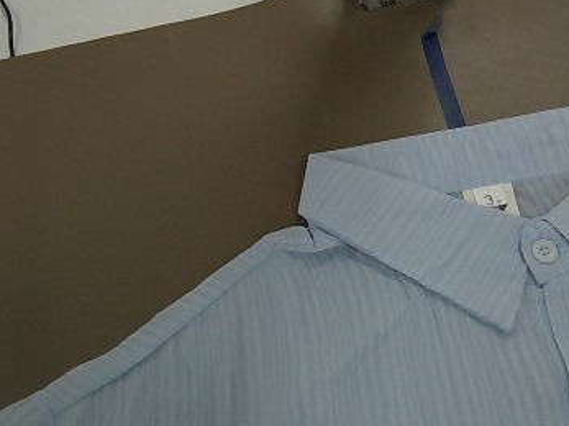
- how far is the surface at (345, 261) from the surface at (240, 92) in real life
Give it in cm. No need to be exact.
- 13 cm
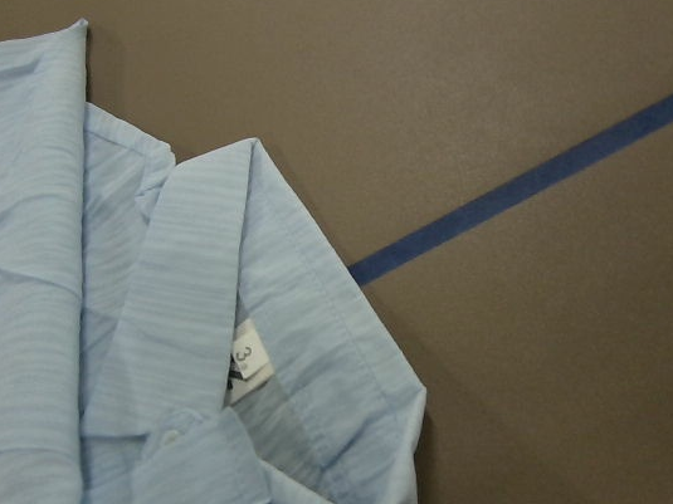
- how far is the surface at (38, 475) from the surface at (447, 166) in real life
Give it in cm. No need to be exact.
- 19 cm
